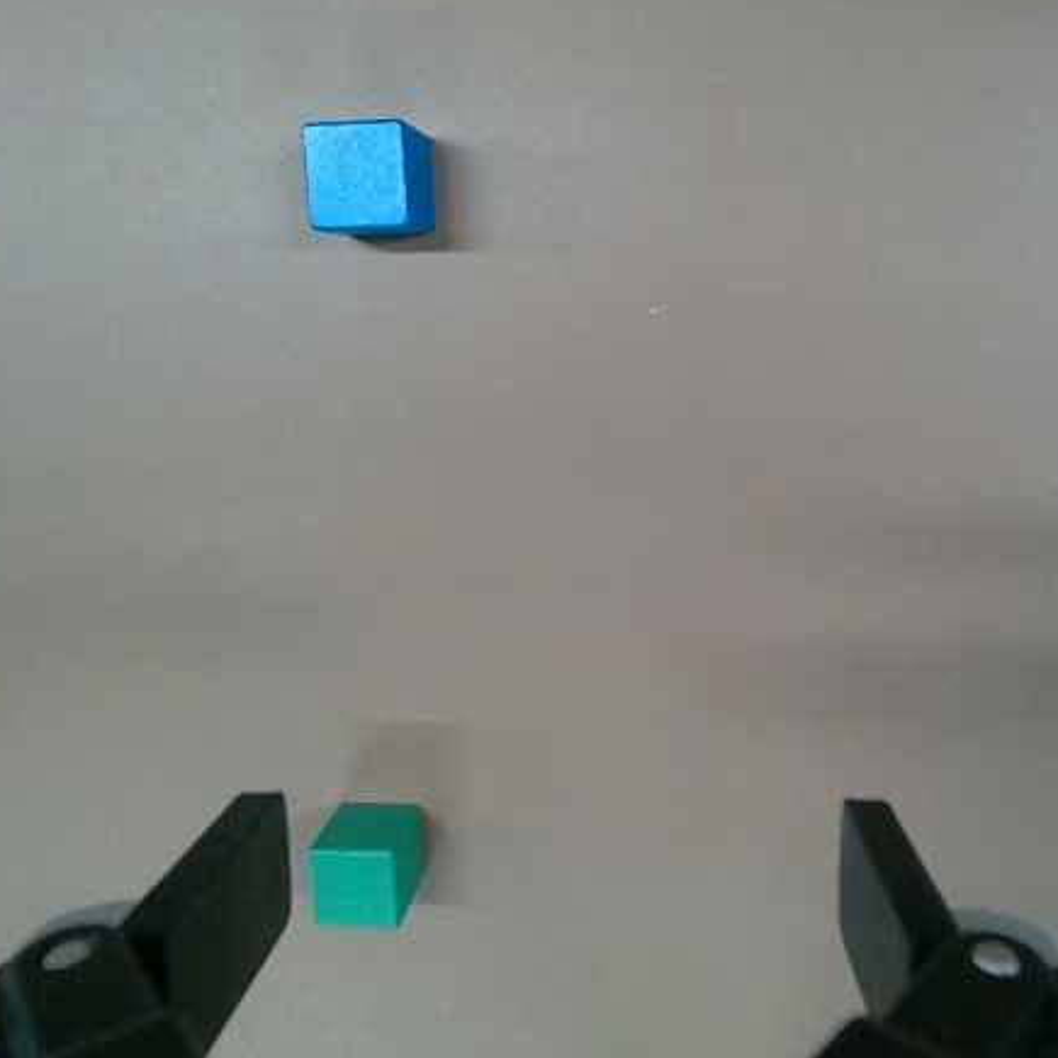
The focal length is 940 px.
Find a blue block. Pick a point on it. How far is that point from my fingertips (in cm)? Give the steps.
Where the fingertips would meet: at (574, 823), depth ~ 16.4 cm
Blue block: at (368, 166), depth ~ 44.4 cm
Ahead = object depth - fingertip depth = 44.4 - 16.4 = 28.0 cm
Right of the fingertips ~ -11.6 cm
Down from the fingertips ~ -20.9 cm
Straight-line distance = sqrt(ahead**2 + right**2 + down**2) = sqrt(28.0**2 + (-11.6)**2 + (-20.9)**2) = 36.8 cm
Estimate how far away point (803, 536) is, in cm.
51.3
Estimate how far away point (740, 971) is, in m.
0.567
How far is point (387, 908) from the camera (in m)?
0.507
